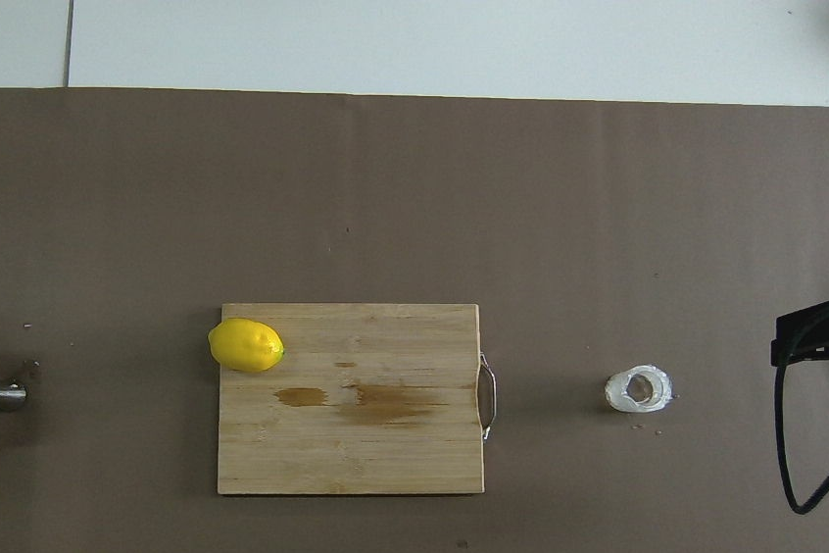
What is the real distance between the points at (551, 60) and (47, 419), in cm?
83.8
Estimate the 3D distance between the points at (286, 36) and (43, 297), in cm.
49.0
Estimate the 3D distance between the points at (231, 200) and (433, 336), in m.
0.329
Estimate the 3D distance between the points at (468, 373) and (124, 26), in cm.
67.7
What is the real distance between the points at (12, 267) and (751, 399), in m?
0.990
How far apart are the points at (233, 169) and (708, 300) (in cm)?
66.2
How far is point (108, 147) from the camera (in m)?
0.922
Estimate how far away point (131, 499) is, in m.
0.851
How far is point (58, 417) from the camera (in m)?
0.857
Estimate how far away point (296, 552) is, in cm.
84.9
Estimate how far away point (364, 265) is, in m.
0.897
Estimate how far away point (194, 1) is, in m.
0.956
